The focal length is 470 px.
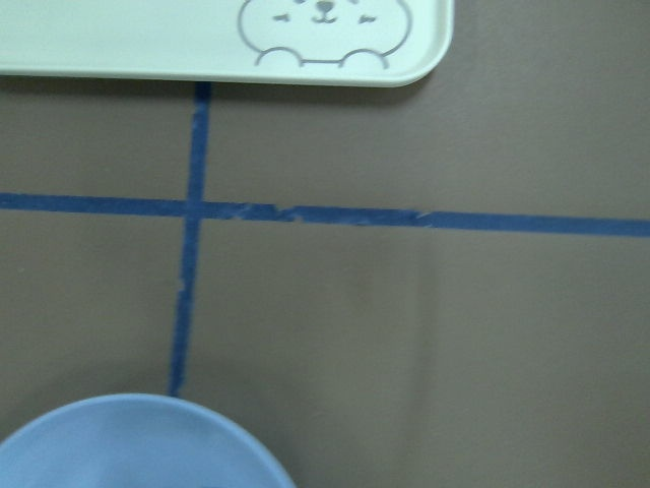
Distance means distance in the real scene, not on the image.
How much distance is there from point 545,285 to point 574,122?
97 millimetres

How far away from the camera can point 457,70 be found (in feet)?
0.92

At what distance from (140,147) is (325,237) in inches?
4.83

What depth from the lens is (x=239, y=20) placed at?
0.929 ft

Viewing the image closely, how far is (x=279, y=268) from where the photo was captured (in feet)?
0.89

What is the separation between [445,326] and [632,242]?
117 millimetres

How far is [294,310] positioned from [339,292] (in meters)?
0.03

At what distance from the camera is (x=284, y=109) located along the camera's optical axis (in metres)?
0.28

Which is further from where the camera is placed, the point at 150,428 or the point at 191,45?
the point at 191,45

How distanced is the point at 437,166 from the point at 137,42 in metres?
0.20

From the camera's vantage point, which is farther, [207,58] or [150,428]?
[207,58]

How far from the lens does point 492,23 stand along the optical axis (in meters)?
0.28

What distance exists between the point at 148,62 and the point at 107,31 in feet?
0.11

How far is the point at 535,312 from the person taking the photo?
265mm

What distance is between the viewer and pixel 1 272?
0.28 metres

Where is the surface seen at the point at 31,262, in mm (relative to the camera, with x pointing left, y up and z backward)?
(173, -12, -276)

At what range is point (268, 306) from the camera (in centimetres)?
27.0

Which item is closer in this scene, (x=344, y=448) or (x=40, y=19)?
(x=344, y=448)

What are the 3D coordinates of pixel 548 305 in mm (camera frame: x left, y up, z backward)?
(-126, -36, -265)

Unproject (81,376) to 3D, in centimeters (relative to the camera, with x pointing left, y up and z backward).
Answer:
(14.0, -7.7, -26.9)

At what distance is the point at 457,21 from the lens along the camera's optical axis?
283 mm
